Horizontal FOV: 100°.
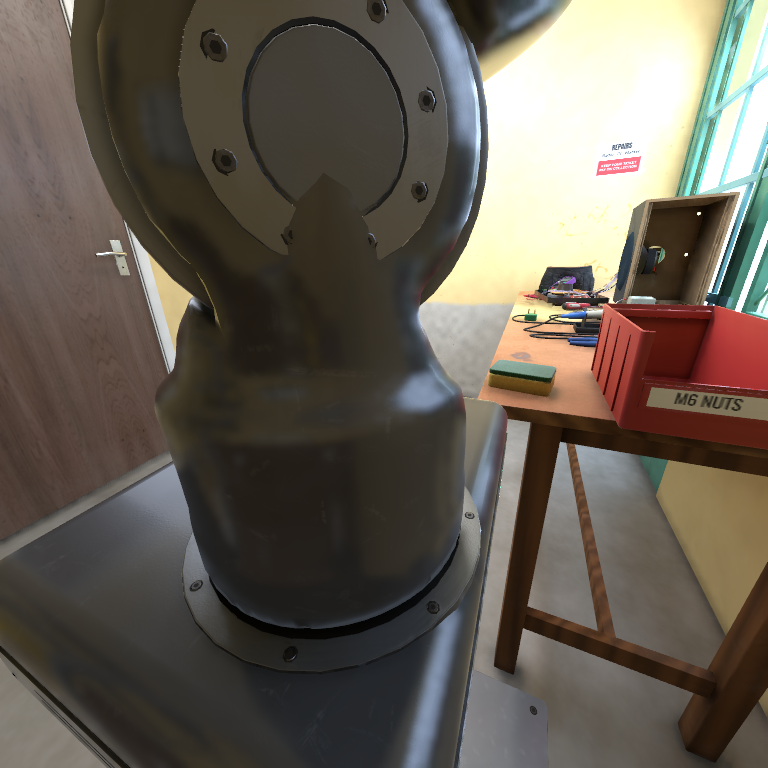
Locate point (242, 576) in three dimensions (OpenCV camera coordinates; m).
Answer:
(-0.056, 0.076, 0.126)

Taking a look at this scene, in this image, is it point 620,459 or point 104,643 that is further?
point 620,459

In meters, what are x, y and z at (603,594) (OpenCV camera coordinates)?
(0.525, 0.503, 0.766)

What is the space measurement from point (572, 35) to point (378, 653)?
7.985 feet

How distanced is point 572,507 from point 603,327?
1054mm

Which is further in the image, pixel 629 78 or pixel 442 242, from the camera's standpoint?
pixel 629 78

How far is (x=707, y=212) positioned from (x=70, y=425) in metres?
2.629

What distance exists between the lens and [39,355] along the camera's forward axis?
1262 mm

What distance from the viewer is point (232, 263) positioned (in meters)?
0.090

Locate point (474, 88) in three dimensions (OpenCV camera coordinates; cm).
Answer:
(2.8, -9.2, 9.9)

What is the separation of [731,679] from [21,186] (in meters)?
2.379

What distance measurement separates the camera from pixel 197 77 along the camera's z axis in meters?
0.072

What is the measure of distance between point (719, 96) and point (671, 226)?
709 mm

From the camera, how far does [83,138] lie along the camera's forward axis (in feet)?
4.277

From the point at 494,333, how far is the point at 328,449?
86.98 inches

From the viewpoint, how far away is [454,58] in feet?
0.301

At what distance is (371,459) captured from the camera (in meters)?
0.107

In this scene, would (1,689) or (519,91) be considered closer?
(1,689)

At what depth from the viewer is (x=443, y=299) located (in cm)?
220.2

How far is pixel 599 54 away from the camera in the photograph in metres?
1.517

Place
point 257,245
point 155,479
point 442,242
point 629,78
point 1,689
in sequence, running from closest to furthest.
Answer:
point 257,245
point 442,242
point 155,479
point 1,689
point 629,78

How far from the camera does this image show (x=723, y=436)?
14.24 inches

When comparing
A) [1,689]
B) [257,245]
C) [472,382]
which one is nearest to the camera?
[257,245]
